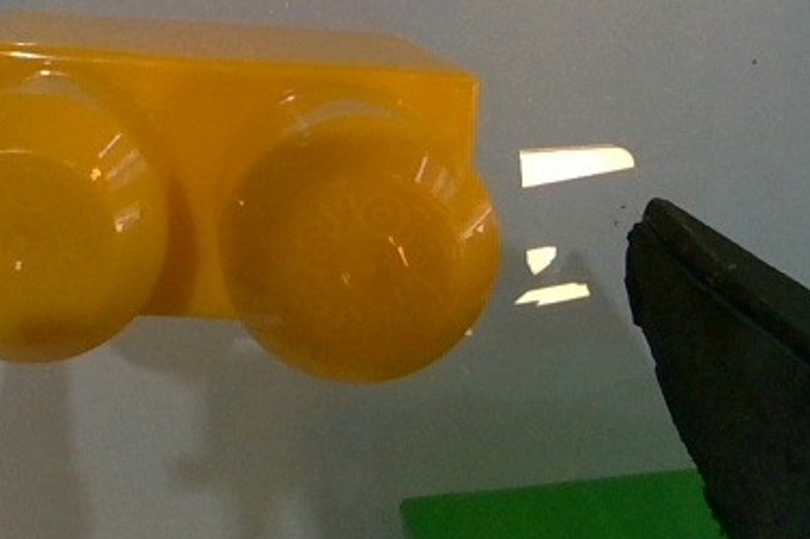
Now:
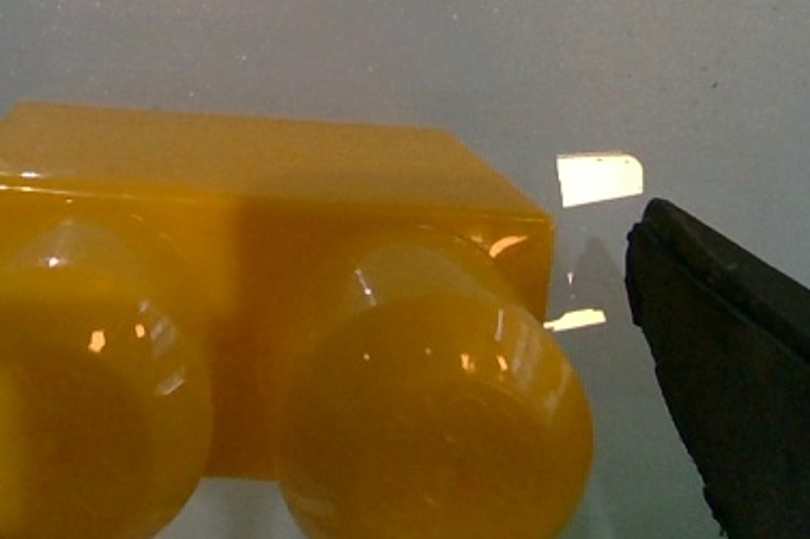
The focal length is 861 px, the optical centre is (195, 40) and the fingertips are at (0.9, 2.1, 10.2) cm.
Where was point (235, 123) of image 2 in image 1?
[203, 28]
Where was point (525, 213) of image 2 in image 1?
[451, 73]
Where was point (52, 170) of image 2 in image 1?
[32, 41]
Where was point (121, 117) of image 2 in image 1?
[100, 21]
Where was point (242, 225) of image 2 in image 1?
[197, 84]
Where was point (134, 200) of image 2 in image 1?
[103, 63]
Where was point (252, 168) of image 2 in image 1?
[211, 44]
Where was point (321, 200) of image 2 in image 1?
[268, 62]
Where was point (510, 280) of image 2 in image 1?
[440, 132]
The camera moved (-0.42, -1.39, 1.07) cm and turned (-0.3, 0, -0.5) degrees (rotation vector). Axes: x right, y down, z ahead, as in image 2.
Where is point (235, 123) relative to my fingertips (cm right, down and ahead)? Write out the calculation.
In image 1: (203, 28)
Lens distortion: small
Corrected for the turn = (203, 28) rotated by (0.3, 0, 0.5) degrees = (203, 24)
Disparity in y = 24 − 123 = -99 px
Pixels from centre = 24 − 40 = -16 px
Depth = (focal length × move down − pixels from centre × move ahead) ÷ disparity = (861 × (-1.39) − (-16) × 1.07) ÷ (-99) = (-1196.79 − (-17.12)) ÷ (-99) = -1179.67 ÷ (-99) = 11.9 cm
Right of the camera = (x − centre x) × depth ÷ focal length = (235 − 195) × 11.9 ÷ 861 = 0.6 cm
Down from the camera = (y − centre y) × depth ÷ focal length = (123 − 40) × 11.9 ÷ 861 = 1.1 cm
From the fingertips = (right, down, depth) − fingertips = (0.6, 1.1, 11.9) − (0.9, 2.1, 10.2) = (-0.3, -1.0, 1.7) cm
Is that point where the fingertips would close? no
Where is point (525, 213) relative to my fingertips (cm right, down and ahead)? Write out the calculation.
In image 1: (451, 73)
Lens distortion: small
Corrected for the turn = (451, 73) rotated by (0.3, 0, 0.5) degrees = (451, 71)
Disparity in y = 71 − 213 = -142 px
Pixels from centre = 71 − 40 = 31 px
Depth = (focal length × move down − pixels from centre × move ahead) ÷ disparity = (861 × (-1.39) − 31 × 1.07) ÷ (-142) = (-1196.79 − 33.17) ÷ (-142) = -1229.96 ÷ (-142) = 8.7 cm
Right of the camera = (x − centre x) × depth ÷ focal length = (525 − 195) × 8.7 ÷ 861 = 3.3 cm
Down from the camera = (y − centre y) × depth ÷ focal length = (213 − 40) × 8.7 ÷ 861 = 1.7 cm
From the fingertips = (right, down, depth) − fingertips = (3.3, 1.7, 8.7) − (0.9, 2.1, 10.2) = (2.4, -0.4, -1.5) cm
Is that point where the fingertips would close? maybe
